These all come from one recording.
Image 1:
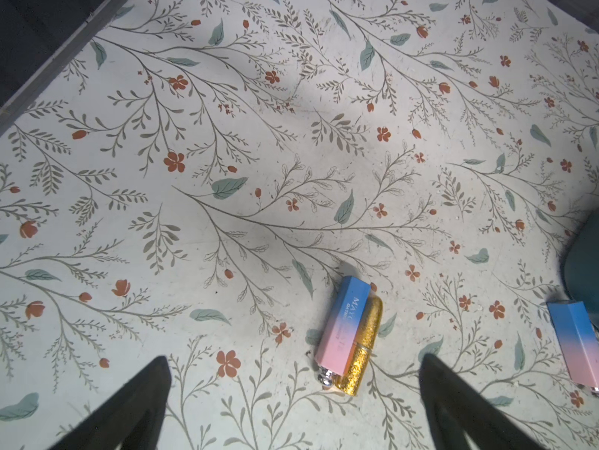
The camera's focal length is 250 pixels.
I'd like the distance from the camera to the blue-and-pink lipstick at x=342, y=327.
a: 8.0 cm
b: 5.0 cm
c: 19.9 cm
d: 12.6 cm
c
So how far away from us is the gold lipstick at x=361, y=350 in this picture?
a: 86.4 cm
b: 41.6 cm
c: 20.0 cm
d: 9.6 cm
c
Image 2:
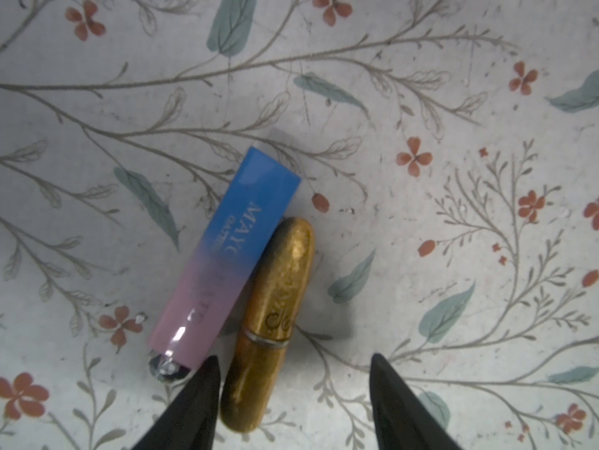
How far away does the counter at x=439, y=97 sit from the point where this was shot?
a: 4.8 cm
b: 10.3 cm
b
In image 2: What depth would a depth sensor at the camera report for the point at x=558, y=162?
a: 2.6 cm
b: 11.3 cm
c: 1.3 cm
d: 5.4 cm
b
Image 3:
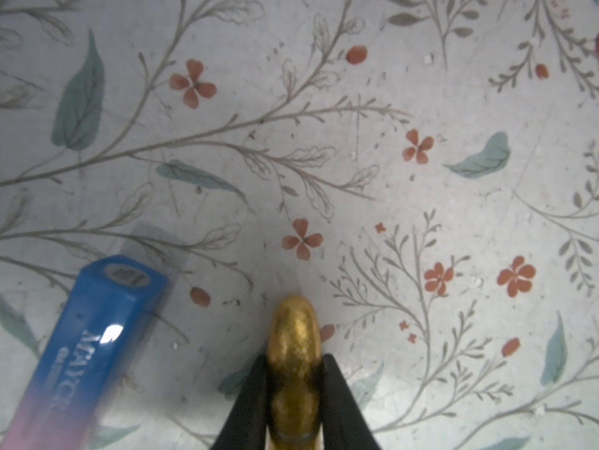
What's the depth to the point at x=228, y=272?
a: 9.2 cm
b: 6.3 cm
a
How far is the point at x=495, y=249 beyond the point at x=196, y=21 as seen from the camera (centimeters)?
2.4 cm
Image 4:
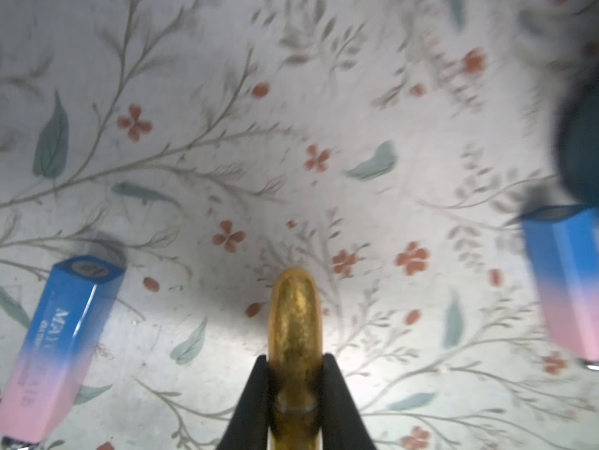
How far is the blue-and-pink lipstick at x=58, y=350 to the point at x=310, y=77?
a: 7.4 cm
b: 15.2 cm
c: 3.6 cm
b
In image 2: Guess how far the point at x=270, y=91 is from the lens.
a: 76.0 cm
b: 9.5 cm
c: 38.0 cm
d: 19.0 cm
b
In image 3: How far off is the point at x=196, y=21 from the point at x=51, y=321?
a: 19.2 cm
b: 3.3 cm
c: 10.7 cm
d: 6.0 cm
c
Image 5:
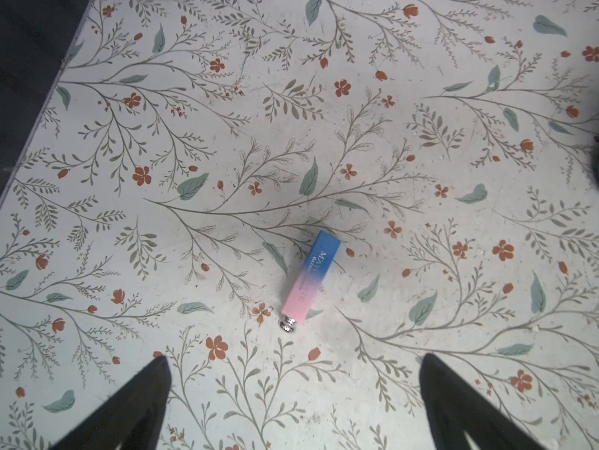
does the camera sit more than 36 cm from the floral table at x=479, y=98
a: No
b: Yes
a
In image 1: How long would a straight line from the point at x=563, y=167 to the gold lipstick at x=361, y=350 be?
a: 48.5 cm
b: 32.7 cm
b
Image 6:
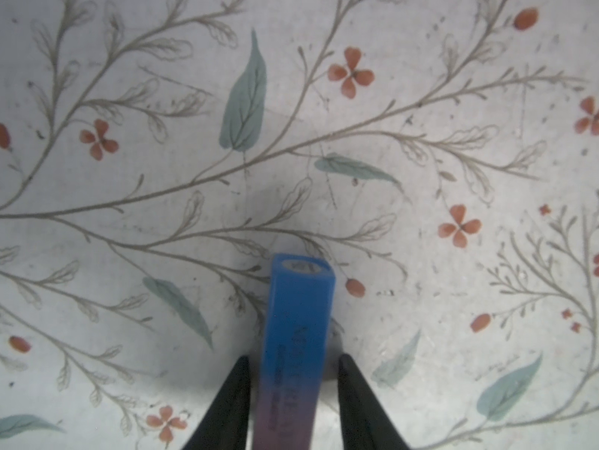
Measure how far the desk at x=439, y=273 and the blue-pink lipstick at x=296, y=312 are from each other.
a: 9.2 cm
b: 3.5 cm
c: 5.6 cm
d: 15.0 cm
c
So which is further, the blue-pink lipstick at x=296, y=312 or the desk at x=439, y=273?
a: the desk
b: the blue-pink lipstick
a
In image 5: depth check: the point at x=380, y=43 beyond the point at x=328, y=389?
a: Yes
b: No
a
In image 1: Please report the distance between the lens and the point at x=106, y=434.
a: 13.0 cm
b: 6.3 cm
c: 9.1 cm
b
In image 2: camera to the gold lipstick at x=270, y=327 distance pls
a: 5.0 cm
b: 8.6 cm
b
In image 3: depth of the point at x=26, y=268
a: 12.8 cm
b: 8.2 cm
b
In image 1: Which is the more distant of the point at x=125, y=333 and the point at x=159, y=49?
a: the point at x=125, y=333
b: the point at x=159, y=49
b
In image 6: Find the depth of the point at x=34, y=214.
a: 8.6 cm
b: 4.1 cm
a
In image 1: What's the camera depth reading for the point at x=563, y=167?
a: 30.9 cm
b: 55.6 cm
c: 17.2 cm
a
